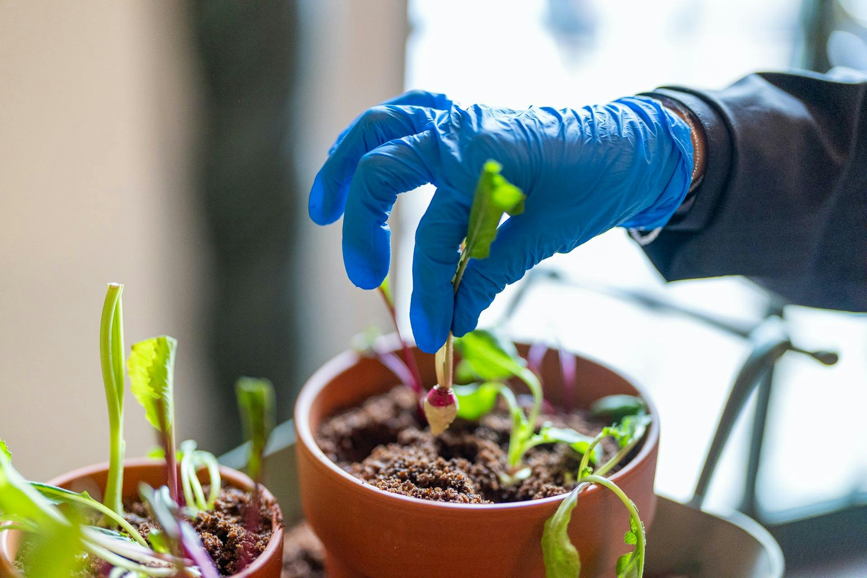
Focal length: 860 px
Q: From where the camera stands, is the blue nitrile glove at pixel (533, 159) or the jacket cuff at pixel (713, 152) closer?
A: the blue nitrile glove
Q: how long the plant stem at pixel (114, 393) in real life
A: 9.8 cm
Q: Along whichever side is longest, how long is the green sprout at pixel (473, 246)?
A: 10.3 cm
